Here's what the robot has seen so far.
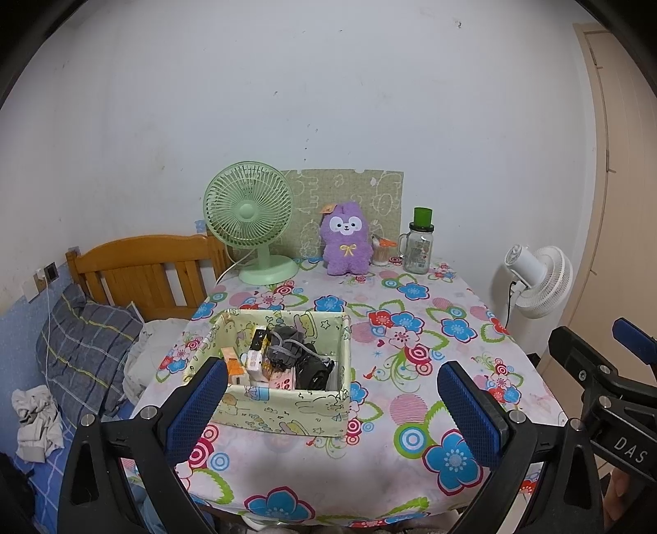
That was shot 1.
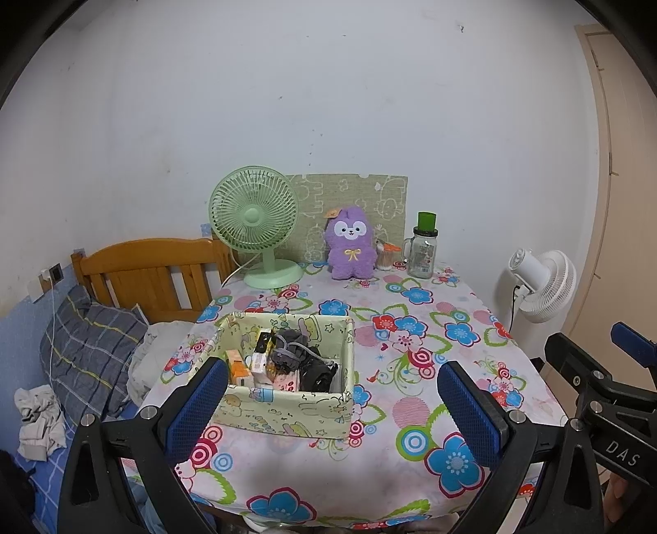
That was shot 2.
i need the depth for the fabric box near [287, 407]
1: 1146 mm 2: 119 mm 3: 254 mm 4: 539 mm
3
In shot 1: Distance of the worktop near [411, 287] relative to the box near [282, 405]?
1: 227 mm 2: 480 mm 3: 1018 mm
2
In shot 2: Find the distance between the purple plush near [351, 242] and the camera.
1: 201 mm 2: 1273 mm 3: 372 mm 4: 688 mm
4
